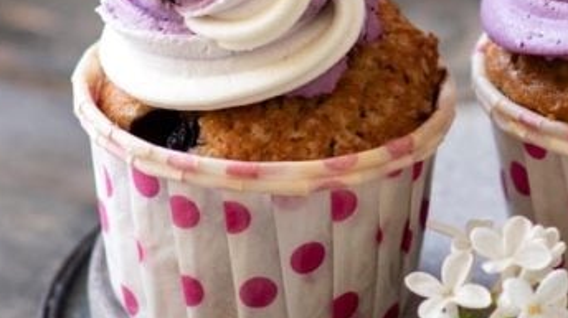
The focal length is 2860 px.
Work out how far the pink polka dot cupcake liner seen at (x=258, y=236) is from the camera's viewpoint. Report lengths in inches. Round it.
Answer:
21
